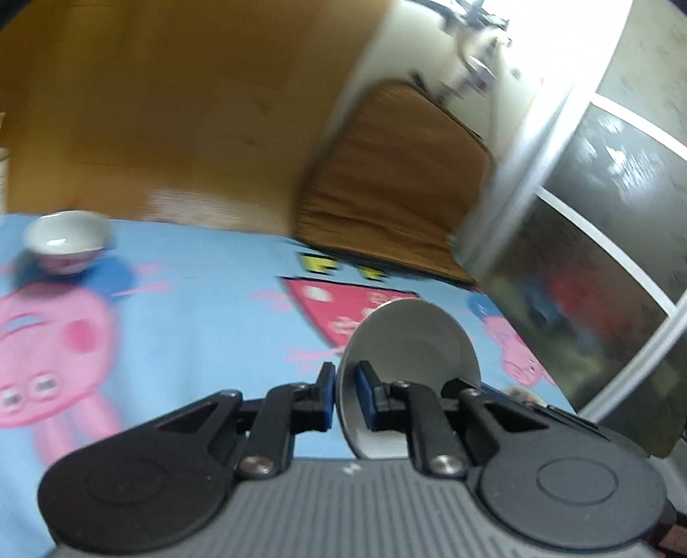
Prompt: Which has more distance from the camera: the cartoon-print sheet @ (x=193, y=301) or point (x=314, y=299)?
Response: point (x=314, y=299)

Prompt: Which has more distance from the camera: point (x=624, y=329) or the white round ceramic bowl @ (x=412, y=344)?
Response: point (x=624, y=329)

Prompt: Which has more distance from the camera: point (x=403, y=514) or point (x=611, y=313)?
Response: point (x=611, y=313)

Prompt: Which has more distance from the camera: point (x=330, y=192) or point (x=109, y=279)?
Response: point (x=330, y=192)

Prompt: What's the camera's distance to point (x=549, y=136)? (Unit: mm) Just the number.
Response: 554

